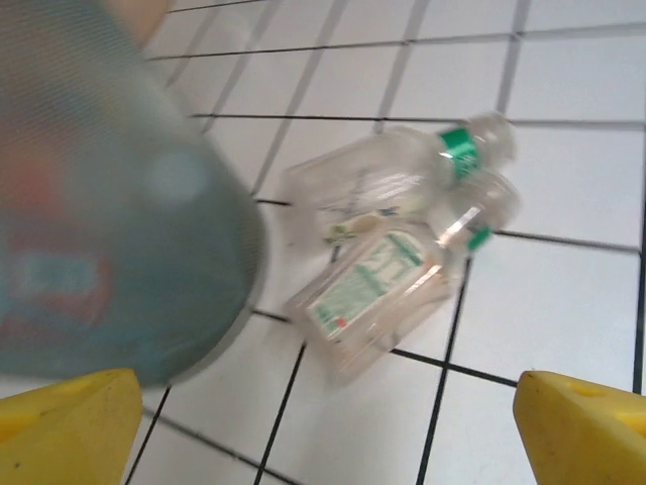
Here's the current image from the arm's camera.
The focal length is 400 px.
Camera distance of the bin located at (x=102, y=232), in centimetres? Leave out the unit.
19.1
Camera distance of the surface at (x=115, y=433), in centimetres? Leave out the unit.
8.5
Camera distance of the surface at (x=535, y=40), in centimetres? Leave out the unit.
34.7
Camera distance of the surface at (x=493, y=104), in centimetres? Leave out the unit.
33.3
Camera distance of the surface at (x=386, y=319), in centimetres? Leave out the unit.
23.9
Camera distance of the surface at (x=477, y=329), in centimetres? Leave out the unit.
25.9
